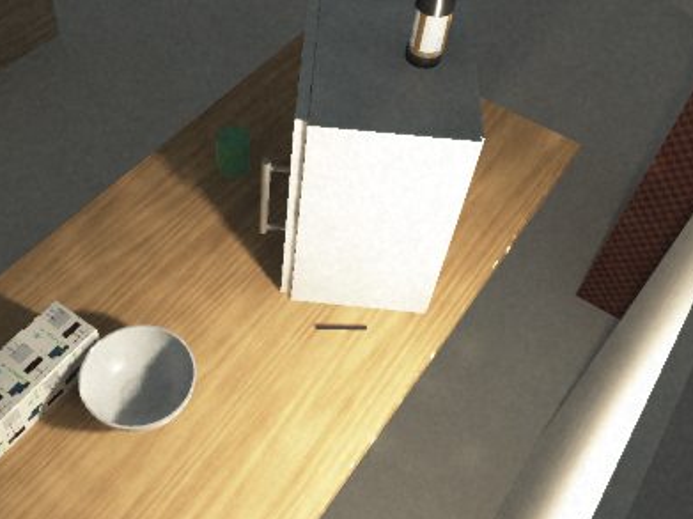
Which one is deeper in the image, the cylinder at pixel (x=233, y=151) or the bottle at pixel (x=431, y=16)? Reply in plain English.
=> I'd go with the cylinder.
Which is closer: the spot at pixel (x=34, y=284), the box at pixel (x=13, y=388)? Reply in plain English.
=> That's the box at pixel (x=13, y=388).
So how far is the box at pixel (x=13, y=388) from the bottle at pixel (x=431, y=16)? Reply in plain English.
=> roughly 61.9 centimetres
How far off is the bowl at pixel (x=137, y=378) from whoever took this picture? Reply in plain English.
=> I'd estimate 95.5 centimetres.
Camera-to-spot at pixel (x=284, y=77) range? Reply in plain English.
=> Depth: 133.8 centimetres.
As seen in the photo, which lies farther from the camera: the spot at pixel (x=419, y=204) or the spot at pixel (x=364, y=486)? Reply in plain English.
=> The spot at pixel (x=364, y=486) lies farther out.
From the camera, how far is the spot at pixel (x=312, y=195)? Reply in plain English.
=> 89.1 centimetres, roughly.
What's the distance to the spot at pixel (x=344, y=280) from the camera position? Reply in plain English.
=> Roughly 101.8 centimetres.
